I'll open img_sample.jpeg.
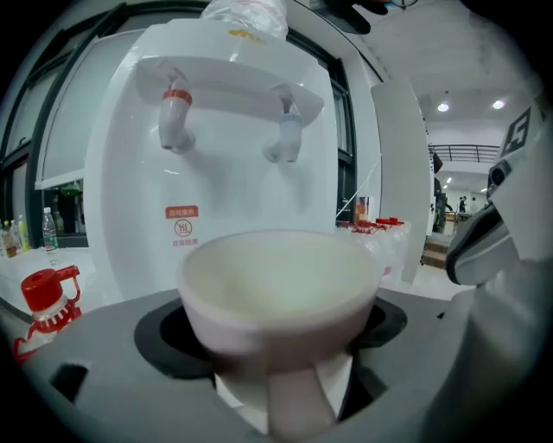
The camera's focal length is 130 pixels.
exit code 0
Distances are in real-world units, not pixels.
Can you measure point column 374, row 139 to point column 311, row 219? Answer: 134.9cm
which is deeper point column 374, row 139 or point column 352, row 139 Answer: point column 352, row 139
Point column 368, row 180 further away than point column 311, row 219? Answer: yes
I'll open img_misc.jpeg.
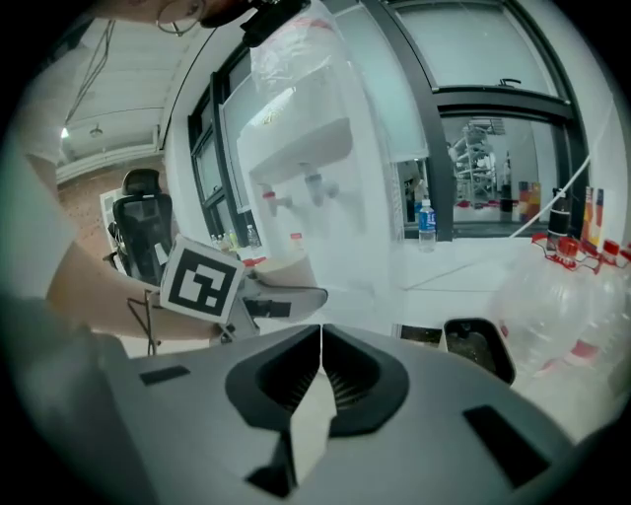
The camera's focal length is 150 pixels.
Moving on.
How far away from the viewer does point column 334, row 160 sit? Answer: 21.2cm
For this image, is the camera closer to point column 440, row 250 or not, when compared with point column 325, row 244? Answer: no
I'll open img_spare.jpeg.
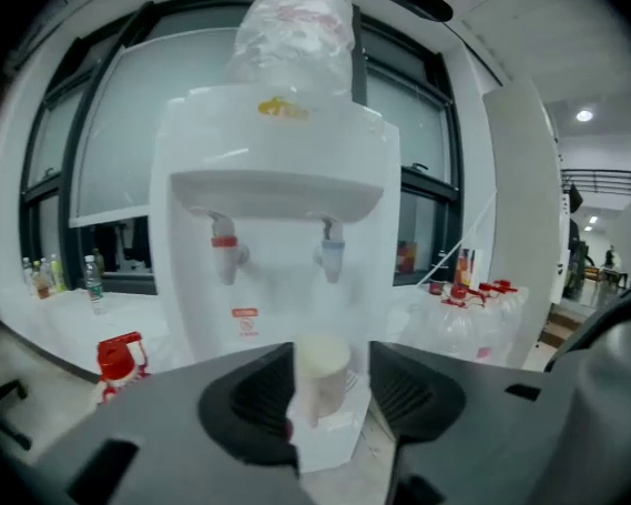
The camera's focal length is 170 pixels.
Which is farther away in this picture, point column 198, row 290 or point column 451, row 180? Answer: point column 451, row 180
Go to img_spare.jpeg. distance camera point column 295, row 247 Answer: 20.8cm
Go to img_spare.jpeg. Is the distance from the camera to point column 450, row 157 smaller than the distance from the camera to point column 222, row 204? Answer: no
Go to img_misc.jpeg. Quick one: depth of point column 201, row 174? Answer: 165.8cm
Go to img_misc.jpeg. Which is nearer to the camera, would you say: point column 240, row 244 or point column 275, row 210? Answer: point column 275, row 210
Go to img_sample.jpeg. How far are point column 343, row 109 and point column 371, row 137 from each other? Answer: 44.4cm
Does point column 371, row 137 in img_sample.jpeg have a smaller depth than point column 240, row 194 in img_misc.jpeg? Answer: yes
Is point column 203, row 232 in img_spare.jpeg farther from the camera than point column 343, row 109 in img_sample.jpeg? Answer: no
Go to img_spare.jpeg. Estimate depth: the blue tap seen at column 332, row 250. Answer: 16.4cm
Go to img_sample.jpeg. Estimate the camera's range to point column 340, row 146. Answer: 111.7cm
